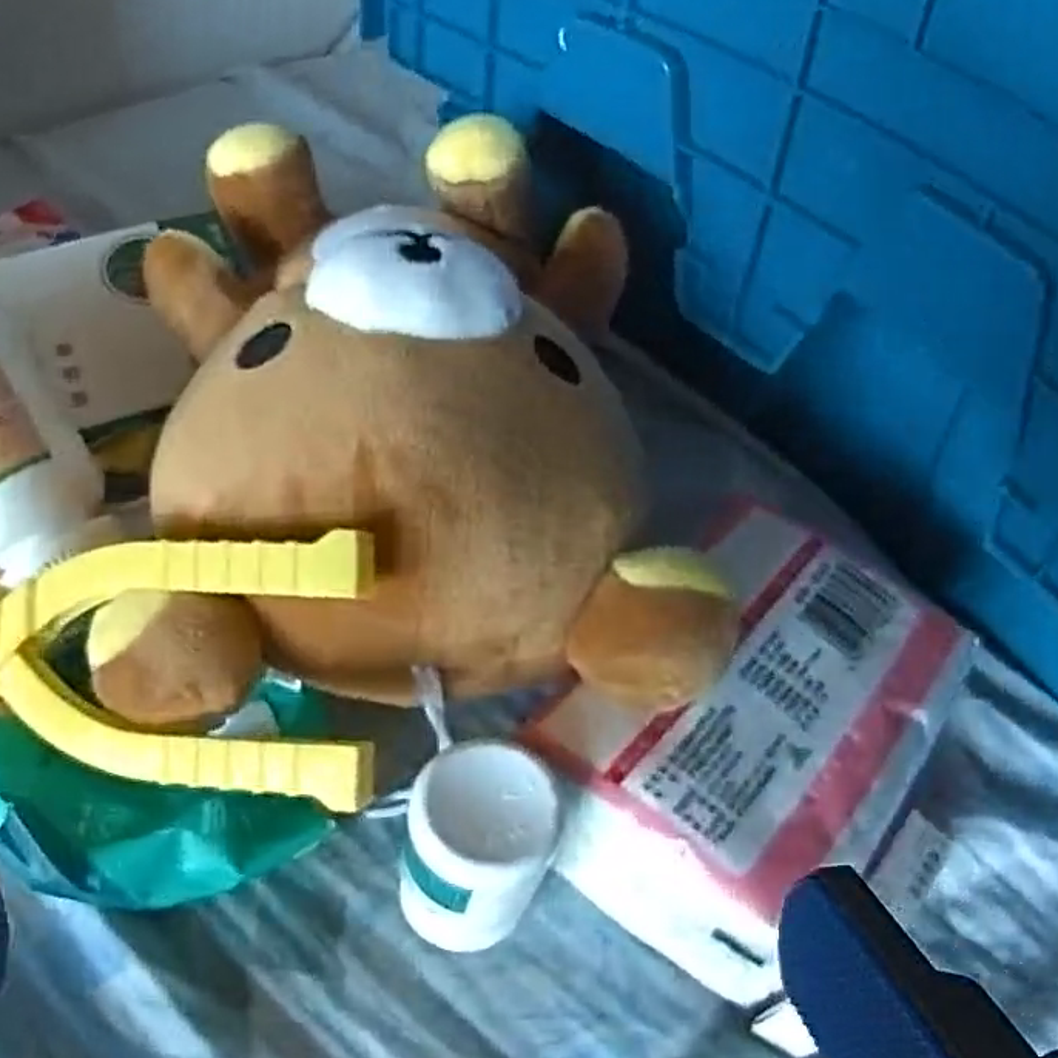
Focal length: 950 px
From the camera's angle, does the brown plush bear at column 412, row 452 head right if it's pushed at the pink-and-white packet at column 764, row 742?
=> Yes
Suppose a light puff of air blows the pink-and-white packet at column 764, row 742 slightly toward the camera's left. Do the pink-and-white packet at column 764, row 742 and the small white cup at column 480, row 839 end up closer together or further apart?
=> Closer together
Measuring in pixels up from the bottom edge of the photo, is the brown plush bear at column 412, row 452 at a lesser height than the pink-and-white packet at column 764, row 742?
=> No
